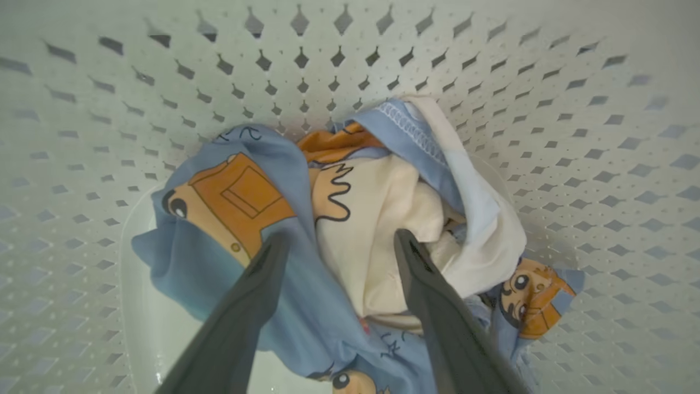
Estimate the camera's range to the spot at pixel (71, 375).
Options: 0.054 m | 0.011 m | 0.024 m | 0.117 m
0.117 m

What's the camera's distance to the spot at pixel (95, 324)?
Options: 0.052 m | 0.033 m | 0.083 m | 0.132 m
0.132 m

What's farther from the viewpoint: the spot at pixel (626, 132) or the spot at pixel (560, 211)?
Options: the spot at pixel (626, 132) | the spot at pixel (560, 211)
the spot at pixel (560, 211)

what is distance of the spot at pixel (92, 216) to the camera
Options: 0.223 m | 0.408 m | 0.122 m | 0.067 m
0.122 m

